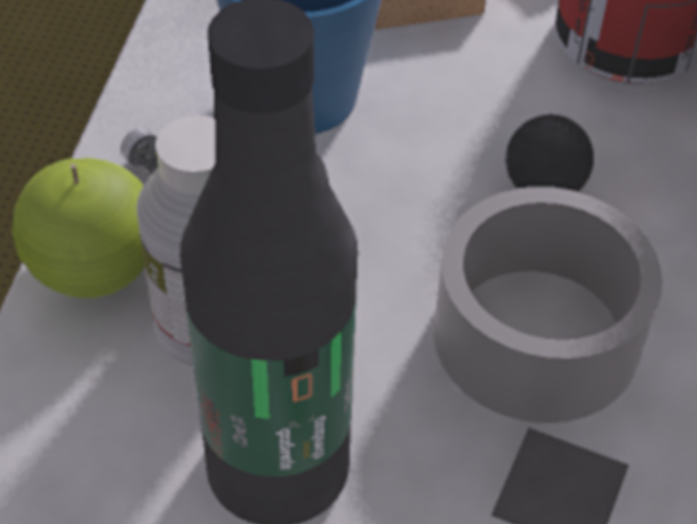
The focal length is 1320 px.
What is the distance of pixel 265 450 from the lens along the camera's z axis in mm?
486

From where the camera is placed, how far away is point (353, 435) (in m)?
0.56

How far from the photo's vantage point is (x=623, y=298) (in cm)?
58.7

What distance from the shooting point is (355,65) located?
0.65m

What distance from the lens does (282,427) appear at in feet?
1.56

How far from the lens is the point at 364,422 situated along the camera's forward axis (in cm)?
56.4

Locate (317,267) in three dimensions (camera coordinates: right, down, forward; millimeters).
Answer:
(-10, 2, 422)

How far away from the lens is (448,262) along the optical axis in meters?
0.56

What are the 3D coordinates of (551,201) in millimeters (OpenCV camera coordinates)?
(90, -27, 584)

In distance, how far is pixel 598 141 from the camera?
2.221 ft

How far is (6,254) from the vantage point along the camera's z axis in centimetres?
147.1
